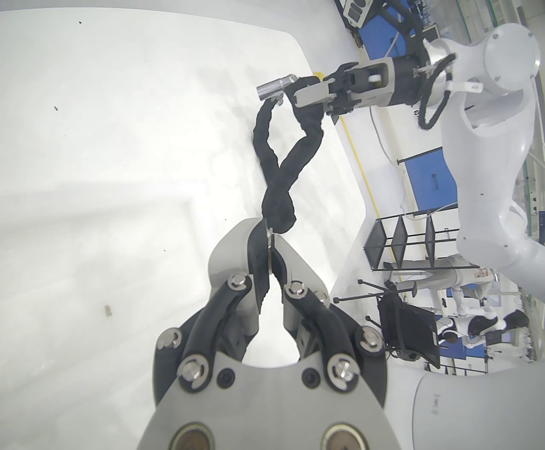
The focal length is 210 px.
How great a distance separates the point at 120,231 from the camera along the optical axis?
199mm

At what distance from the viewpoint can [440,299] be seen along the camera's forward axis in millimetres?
3007

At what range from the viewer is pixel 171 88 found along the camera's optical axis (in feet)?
0.888

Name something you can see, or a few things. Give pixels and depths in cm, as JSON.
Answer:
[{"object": "key", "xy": [270, 256], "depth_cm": 11.6}]

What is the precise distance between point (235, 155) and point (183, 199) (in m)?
0.128

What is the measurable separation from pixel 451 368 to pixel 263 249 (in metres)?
5.700

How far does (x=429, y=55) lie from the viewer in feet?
0.696

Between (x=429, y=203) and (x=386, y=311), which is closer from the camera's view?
(x=386, y=311)

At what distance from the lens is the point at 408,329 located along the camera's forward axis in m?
1.589

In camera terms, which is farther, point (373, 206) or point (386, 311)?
point (373, 206)

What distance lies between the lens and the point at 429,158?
12.443ft

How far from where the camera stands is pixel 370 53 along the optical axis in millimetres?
3407

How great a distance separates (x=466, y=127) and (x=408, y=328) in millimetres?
1828

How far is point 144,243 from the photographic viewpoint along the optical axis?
8.30 inches

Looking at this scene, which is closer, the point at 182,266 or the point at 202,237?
the point at 182,266

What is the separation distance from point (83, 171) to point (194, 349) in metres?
0.226

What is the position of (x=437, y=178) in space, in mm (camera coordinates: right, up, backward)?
(3280, 1098, -3805)

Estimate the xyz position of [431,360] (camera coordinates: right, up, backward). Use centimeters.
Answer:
(122.1, -95.1, -144.0)
